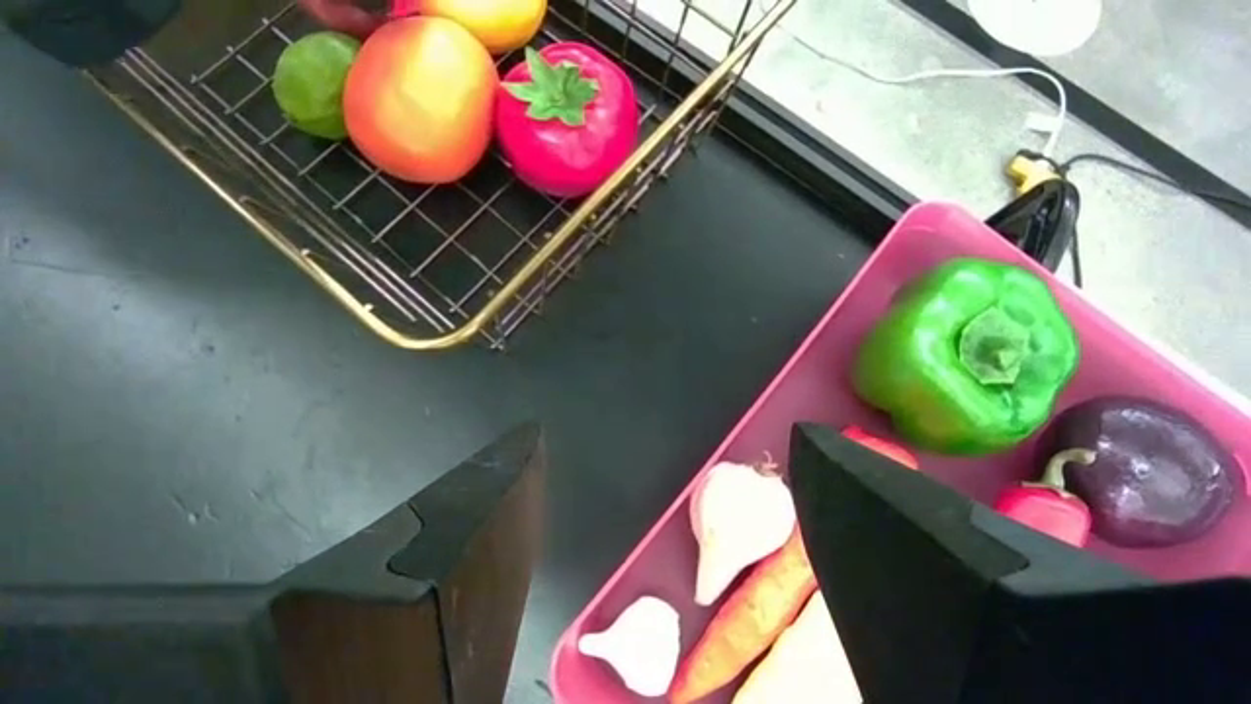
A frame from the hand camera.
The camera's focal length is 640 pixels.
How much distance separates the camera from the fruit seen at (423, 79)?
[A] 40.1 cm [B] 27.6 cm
B

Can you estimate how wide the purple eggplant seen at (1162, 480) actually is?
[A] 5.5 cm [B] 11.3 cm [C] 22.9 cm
A

